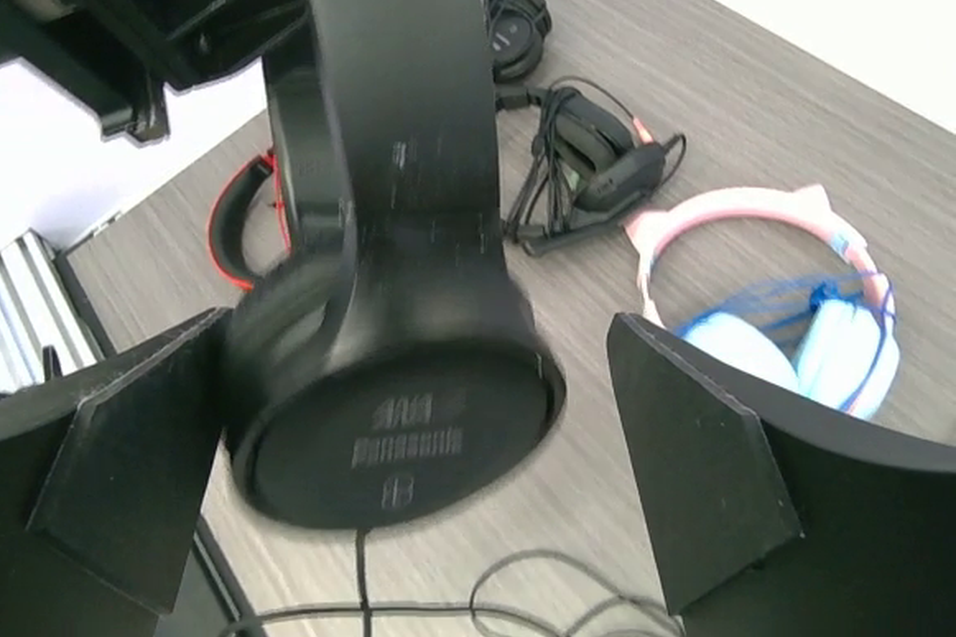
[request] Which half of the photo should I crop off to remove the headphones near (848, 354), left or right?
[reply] Right.
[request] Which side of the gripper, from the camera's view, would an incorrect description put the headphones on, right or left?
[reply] Left.
